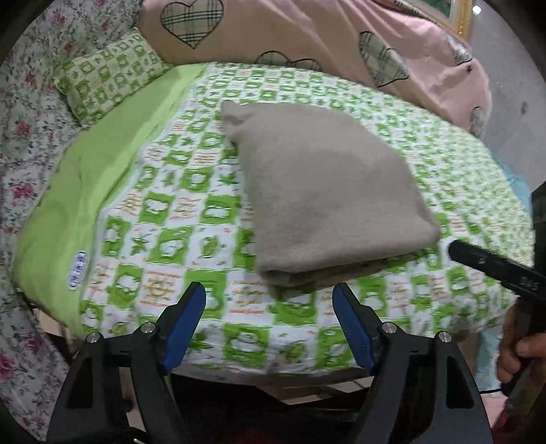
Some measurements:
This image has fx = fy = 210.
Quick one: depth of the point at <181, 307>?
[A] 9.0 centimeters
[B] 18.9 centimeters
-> A
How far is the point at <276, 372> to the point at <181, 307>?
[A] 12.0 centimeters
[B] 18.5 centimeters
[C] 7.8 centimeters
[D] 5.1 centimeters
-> A
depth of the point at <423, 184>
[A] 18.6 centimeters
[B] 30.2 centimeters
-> B
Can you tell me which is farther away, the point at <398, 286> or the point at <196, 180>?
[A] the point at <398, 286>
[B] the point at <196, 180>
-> B
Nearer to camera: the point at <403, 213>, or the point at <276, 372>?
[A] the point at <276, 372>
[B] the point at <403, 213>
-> A
